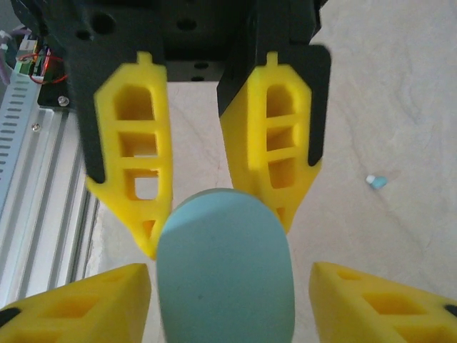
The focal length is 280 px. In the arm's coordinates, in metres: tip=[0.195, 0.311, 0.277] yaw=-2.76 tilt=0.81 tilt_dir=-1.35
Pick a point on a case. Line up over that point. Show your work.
Case: pixel (226, 271)
Where the gripper would land: (229, 278)
Gap right in the image ≈ -0.003 m
Gap up in the image ≈ 0.002 m
Image right, in the arm's axes = (cos(yaw), sin(yaw)) = (cos(-2.76), sin(-2.76)) = (-0.928, -0.372)
Image up, in the arm's axes = (-sin(yaw), cos(yaw)) = (0.372, -0.928)
Move = gap right · image right + gap up · image up = -0.003 · (-0.928, -0.372) + 0.002 · (0.372, -0.928) = (0.004, -0.001) m
Goal = tip + move = (0.195, 0.311) + (0.004, -0.001) = (0.199, 0.310) m
Length of the move = √(0.004² + (-0.001)²) = 0.004 m
Lined up before the move (within 0.02 m)? 0.004 < 0.02, so yes
